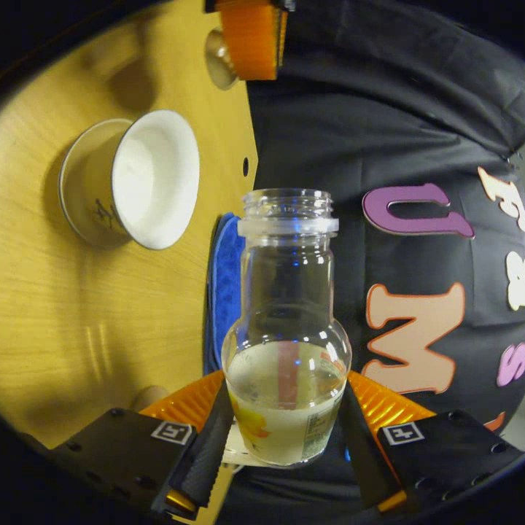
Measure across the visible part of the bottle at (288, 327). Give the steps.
Physical size ≈ 5.1 cm
Edge pixels: (232, 327), (342, 327)
Size in the image = 342 - 232 = 110 px
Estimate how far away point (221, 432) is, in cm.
8.0
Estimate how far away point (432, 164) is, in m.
0.692
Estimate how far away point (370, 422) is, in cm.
7.7
